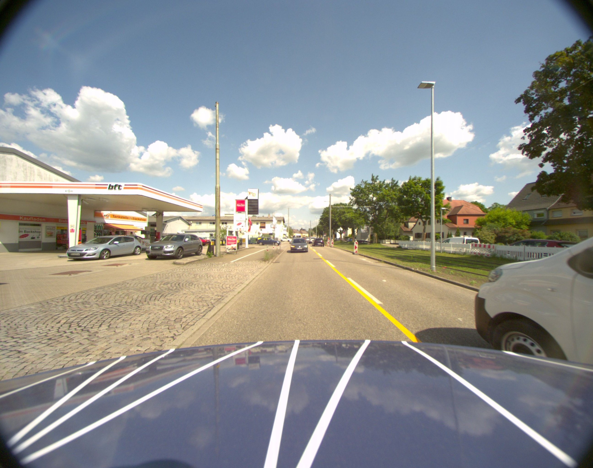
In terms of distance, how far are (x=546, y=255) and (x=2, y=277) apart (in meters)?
27.0

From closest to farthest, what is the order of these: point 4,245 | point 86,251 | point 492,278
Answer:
point 492,278 → point 86,251 → point 4,245

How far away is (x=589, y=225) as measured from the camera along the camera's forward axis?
23.7 meters

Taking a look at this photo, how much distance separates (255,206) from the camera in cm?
2566

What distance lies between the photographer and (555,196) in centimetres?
1195

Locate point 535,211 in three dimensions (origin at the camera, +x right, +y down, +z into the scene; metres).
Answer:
(33.41, -3.48, 29.22)

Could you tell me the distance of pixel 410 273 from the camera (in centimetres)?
1000

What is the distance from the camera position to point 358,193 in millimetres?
40760

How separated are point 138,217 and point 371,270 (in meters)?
32.4

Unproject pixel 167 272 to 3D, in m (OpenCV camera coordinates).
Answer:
(-5.89, 1.65, 9.43)

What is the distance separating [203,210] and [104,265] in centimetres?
1253

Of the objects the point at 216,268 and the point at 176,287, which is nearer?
the point at 176,287

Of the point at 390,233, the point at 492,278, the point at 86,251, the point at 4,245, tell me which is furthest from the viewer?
the point at 390,233

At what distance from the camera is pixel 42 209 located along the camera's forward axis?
1836cm

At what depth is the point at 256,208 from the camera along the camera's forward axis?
25723mm

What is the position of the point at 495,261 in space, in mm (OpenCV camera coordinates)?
(14133, 1779, 14849)

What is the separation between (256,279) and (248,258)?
280 inches

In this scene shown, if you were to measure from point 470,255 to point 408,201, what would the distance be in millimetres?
9567

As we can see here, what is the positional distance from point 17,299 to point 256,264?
871 centimetres

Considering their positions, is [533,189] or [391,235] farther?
[391,235]

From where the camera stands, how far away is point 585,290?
7237mm

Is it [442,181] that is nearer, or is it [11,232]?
[11,232]

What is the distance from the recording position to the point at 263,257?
53.0 ft
